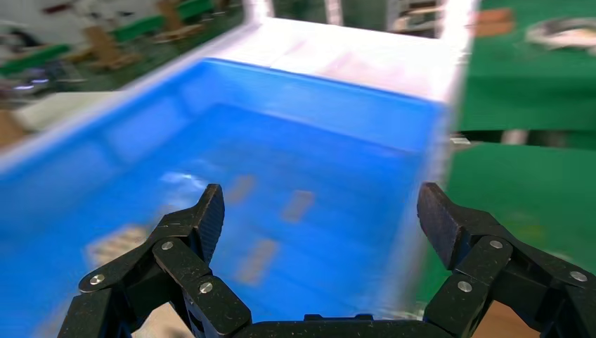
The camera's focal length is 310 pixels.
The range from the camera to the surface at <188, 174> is 15.6 inches.
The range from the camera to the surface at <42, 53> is 122.0 inches.
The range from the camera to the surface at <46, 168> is 13.3 inches.
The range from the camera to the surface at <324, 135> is 17.1 inches.
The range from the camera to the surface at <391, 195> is 13.6 inches.
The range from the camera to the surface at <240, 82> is 18.4 inches.
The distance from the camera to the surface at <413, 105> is 14.5 inches.
